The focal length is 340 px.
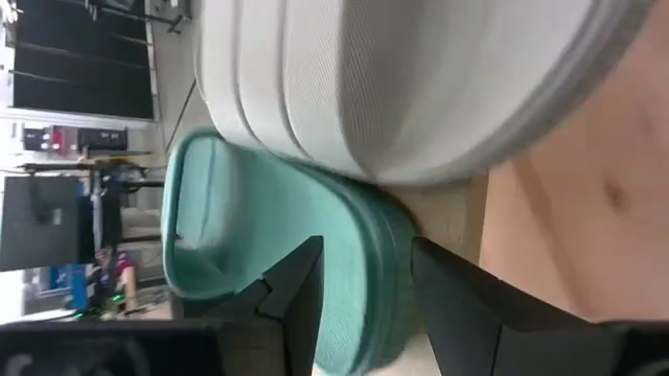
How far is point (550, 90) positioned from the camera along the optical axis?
7.2cm

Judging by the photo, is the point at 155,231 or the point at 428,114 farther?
the point at 155,231

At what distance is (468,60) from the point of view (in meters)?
0.080

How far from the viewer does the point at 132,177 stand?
276.5 cm

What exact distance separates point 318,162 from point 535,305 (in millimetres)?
86

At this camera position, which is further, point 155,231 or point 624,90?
point 155,231

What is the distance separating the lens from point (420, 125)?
9.2cm

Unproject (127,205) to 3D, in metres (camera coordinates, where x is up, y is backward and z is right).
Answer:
(-0.117, -2.808, -1.759)

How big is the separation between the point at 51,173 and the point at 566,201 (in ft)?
10.141

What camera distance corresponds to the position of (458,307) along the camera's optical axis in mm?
73

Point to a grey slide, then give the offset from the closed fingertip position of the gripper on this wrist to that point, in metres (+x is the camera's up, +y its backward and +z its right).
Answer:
(397, 85), offset (0.047, 0.019, 0.006)

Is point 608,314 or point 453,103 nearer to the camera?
point 453,103

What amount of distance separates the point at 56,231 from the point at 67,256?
18.9 cm

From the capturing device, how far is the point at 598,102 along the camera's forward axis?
20.7 cm

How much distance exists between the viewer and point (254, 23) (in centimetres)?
11.1

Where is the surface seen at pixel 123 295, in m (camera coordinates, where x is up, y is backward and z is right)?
(-0.714, -2.305, -1.468)

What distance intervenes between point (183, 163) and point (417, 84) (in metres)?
0.212

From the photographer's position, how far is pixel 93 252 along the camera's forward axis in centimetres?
249.0
